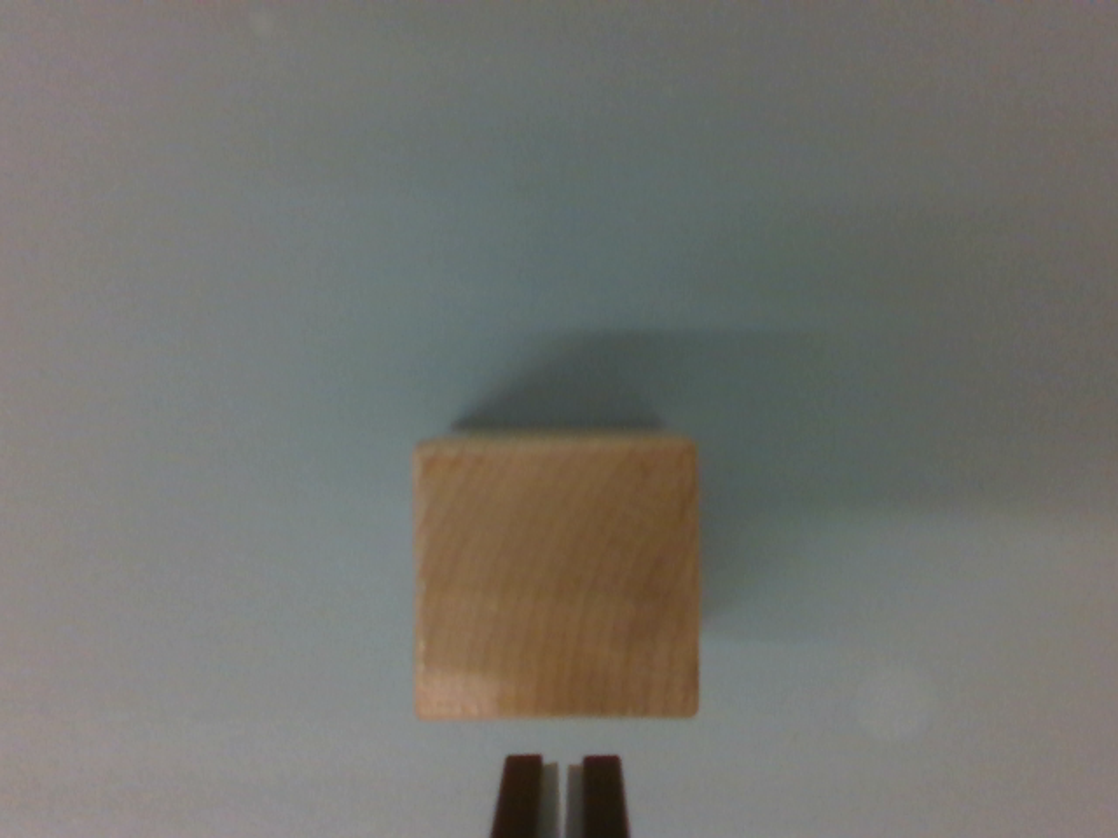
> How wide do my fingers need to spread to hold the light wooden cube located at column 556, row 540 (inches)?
1.7 inches or so.
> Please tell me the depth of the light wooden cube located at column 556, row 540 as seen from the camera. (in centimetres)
Roughly 16.2 centimetres.
